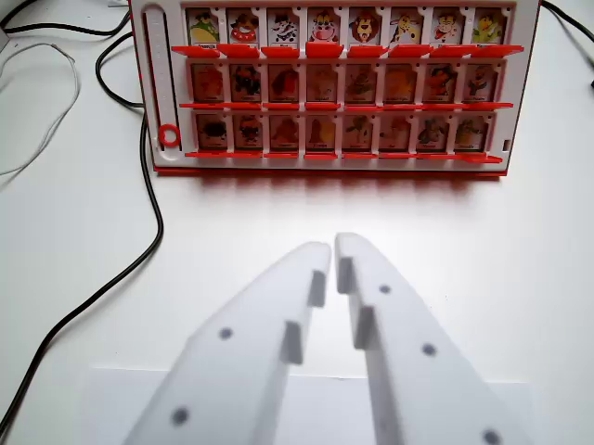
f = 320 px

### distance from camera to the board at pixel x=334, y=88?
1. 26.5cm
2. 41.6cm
1

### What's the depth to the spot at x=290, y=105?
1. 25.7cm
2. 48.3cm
1

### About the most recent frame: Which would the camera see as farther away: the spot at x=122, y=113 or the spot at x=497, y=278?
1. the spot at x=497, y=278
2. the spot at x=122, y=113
2

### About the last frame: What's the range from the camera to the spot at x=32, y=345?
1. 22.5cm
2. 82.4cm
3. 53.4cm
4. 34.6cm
1

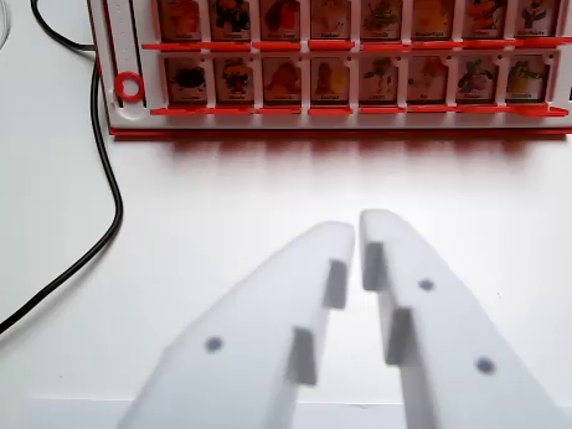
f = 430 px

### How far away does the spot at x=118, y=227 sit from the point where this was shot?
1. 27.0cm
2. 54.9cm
1

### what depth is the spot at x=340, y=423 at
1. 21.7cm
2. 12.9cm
1

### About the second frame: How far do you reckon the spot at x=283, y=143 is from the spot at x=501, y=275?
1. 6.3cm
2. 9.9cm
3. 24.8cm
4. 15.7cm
4

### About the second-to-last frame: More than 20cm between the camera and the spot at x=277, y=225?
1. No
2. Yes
2

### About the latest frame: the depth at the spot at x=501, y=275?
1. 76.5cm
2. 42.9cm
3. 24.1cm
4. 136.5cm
3

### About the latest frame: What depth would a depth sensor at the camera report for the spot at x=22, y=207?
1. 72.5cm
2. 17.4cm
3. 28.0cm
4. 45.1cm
3

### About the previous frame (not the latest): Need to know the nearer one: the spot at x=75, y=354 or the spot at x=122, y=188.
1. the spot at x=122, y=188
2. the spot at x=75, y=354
2

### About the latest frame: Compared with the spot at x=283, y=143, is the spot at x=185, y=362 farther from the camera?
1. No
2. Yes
1

